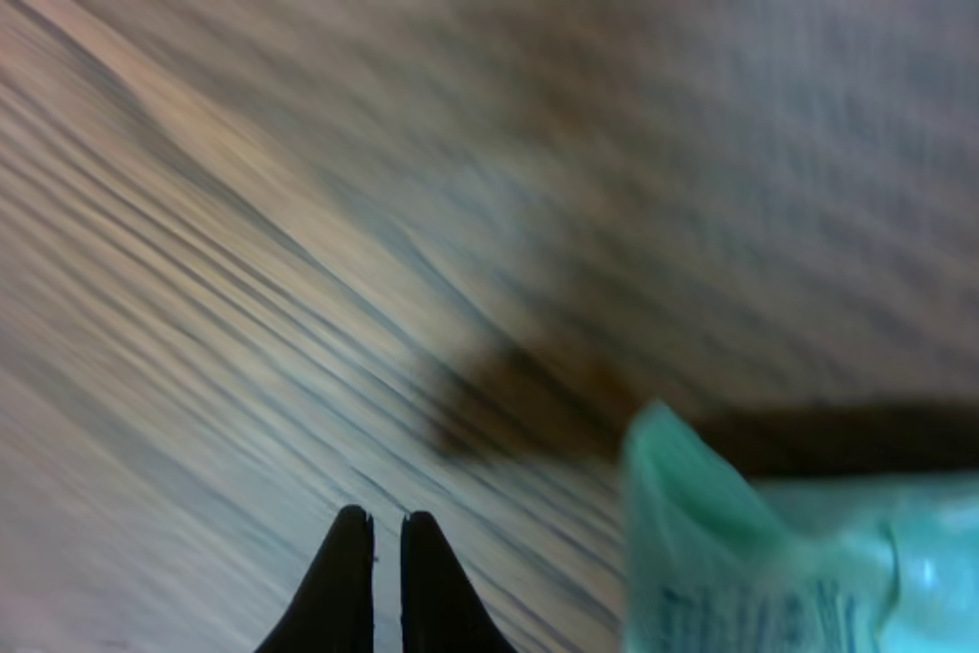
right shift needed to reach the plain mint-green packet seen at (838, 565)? Yep
